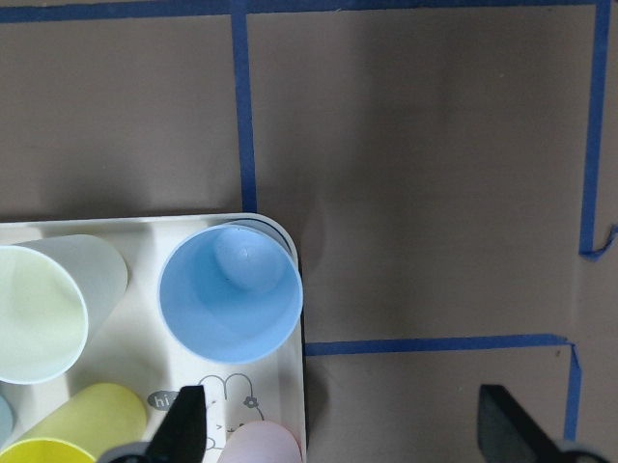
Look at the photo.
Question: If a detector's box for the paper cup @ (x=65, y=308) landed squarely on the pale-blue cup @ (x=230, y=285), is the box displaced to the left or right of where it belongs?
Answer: right

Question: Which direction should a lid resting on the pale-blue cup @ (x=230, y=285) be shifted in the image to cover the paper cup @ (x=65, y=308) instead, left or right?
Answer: left

